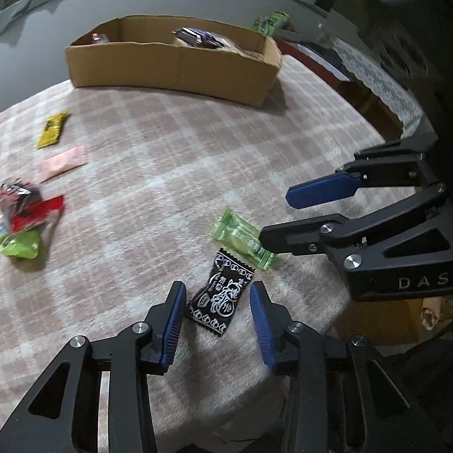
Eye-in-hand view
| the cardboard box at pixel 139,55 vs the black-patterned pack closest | black-patterned pack |
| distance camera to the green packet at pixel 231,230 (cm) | 15.0 |
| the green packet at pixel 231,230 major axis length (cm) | 4.8 |
